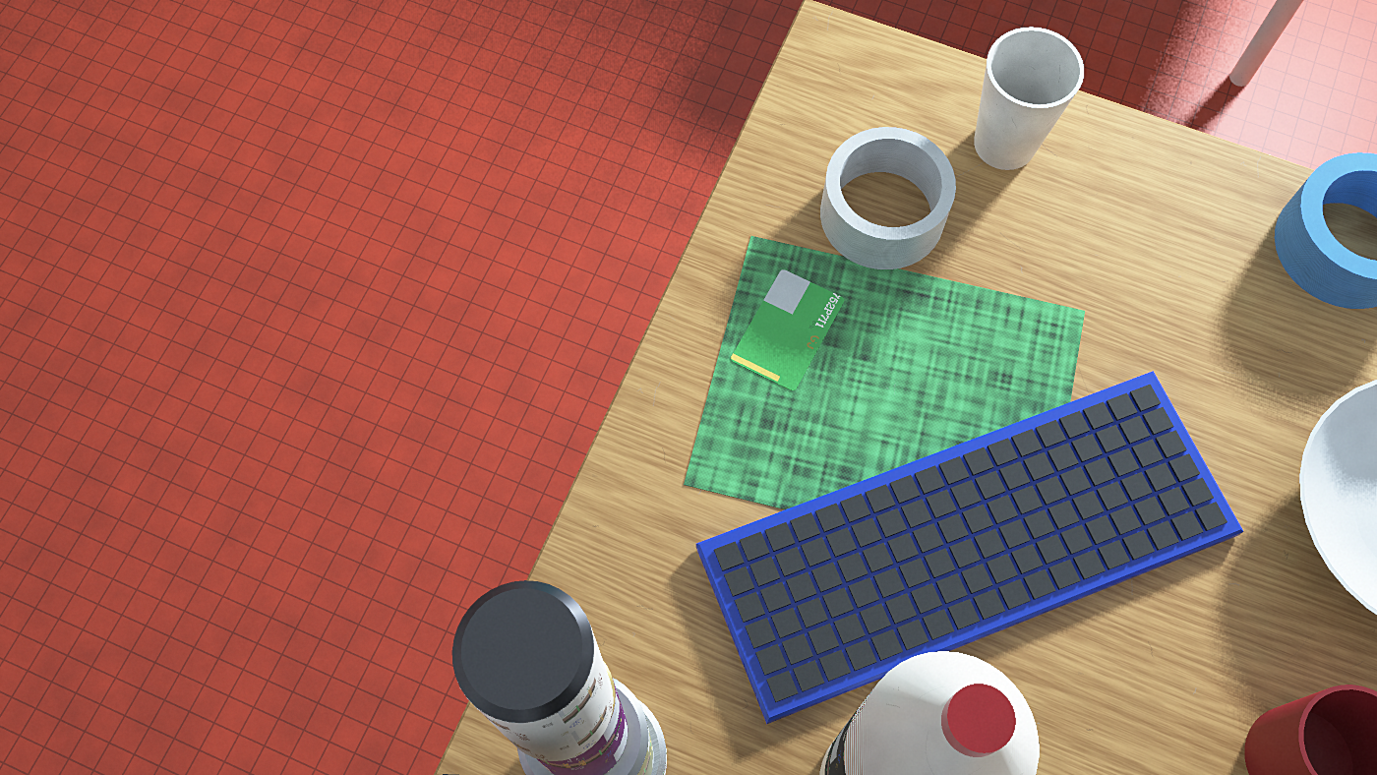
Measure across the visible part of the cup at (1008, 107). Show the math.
True size ≈ 10.8 cm
Edge pixels: (978, 153), (1058, 33)
Size in pixels = √((1058 - 978)² + (153 - 33)²) = 144 px
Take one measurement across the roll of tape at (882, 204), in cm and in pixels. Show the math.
True size ≈ 10.7 cm
Edge pixels: (863, 264), (908, 130)
Size in pixels = √((908 - 863)² + (264 - 130)²) = 141 px
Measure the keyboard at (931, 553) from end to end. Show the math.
True size ≈ 35.8 cm
Edge pixels: (730, 634), (1196, 447)
Size in pixels = √((1196 - 730)² + (634 - 447)²) = 502 px
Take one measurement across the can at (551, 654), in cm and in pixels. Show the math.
True size ≈ 5.1 cm
Edge pixels: (488, 719), (587, 619)
Size in pixels = √((587 - 488)² + (719 - 619)²) = 141 px
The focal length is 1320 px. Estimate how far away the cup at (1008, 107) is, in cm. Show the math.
Distance = focal length · true size / size in pixels = 1320 · 10.8 / 144 = 99.0 cm
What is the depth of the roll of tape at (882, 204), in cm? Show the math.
Distance = focal length · true size / size in pixels = 1320 · 10.7 / 141 = 100.2 cm
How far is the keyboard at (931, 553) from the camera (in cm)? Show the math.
Distance = focal length · true size / size in pixels = 1320 · 35.8 / 502 = 94.1 cm
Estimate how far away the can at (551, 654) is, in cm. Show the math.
Distance = focal length · true size / size in pixels = 1320 · 5.1 / 141 = 47.7 cm
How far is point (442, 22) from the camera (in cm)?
183.7
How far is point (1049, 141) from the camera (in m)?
1.052
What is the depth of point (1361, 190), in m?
1.010
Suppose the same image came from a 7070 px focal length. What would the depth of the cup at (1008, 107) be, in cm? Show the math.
Distance = focal length · true size / size in pixels = 7070 · 10.8 / 144 = 530.2 cm
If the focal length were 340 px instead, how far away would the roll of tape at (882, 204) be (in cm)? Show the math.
Distance = focal length · true size / size in pixels = 340 · 10.7 / 141 = 25.8 cm
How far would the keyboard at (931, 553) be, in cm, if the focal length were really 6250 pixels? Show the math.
Distance = focal length · true size / size in pixels = 6250 · 35.8 / 502 = 445.7 cm
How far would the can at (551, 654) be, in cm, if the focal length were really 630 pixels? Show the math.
Distance = focal length · true size / size in pixels = 630 · 5.1 / 141 = 22.8 cm
